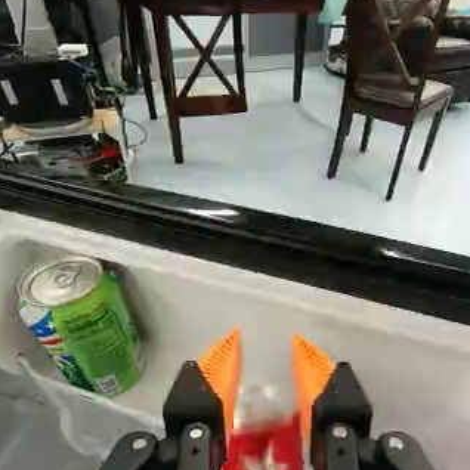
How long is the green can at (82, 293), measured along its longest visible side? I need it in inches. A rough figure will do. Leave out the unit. 5
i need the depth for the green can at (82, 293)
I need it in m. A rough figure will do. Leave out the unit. 0.25
